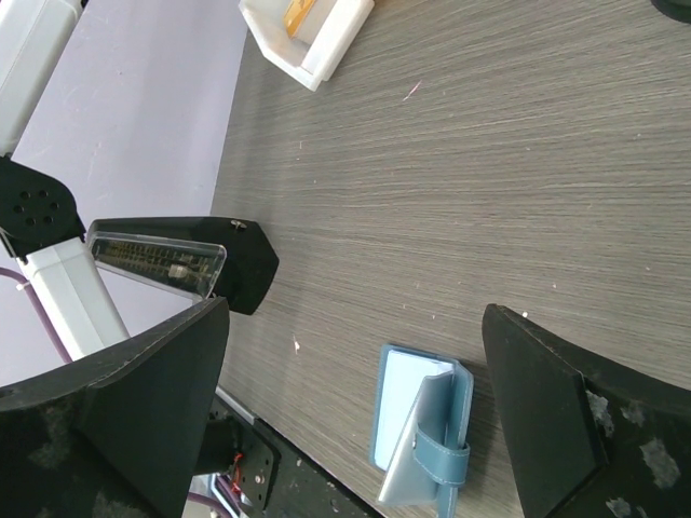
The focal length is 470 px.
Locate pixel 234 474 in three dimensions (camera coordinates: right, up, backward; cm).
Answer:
(-13.2, -25.8, -56.1)

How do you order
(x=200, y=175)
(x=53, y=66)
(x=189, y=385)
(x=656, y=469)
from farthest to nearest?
(x=200, y=175) > (x=53, y=66) > (x=189, y=385) > (x=656, y=469)

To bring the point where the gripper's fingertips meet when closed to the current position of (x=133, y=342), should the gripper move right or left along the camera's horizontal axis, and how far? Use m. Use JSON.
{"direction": "left", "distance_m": 0.050}

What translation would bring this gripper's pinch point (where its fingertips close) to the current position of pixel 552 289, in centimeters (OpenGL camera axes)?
(13.5, -0.3, -15.4)

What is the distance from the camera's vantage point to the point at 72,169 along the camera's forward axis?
2.297 feet

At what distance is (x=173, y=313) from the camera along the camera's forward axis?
32.62 inches

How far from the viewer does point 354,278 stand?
18.24 inches

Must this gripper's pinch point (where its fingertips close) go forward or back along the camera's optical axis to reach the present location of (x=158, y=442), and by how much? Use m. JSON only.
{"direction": "back", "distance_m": 0.046}

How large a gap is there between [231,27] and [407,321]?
66.0 cm

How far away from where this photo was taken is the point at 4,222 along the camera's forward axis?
0.412 m

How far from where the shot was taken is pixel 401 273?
41.4cm

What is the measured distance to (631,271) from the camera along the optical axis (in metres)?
0.268

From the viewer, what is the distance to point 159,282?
1.764 feet

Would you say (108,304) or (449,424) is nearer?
(449,424)

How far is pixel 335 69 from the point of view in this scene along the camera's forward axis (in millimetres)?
540

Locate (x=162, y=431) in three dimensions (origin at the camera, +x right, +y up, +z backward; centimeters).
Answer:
(-4.1, -3.9, -10.6)

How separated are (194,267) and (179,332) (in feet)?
1.477

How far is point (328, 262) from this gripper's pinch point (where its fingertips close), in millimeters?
351

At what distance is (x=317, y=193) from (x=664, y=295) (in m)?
0.366

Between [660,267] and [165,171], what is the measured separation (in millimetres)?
723

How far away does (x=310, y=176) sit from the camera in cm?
55.4

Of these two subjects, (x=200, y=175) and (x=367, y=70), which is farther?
(x=200, y=175)

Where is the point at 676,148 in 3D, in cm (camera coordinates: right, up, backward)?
(19.0, 6.3, -25.9)

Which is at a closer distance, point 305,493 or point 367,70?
point 305,493

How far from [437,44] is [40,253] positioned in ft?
1.339

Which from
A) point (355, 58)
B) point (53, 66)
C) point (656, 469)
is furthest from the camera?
point (355, 58)

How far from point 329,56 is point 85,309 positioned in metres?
0.358
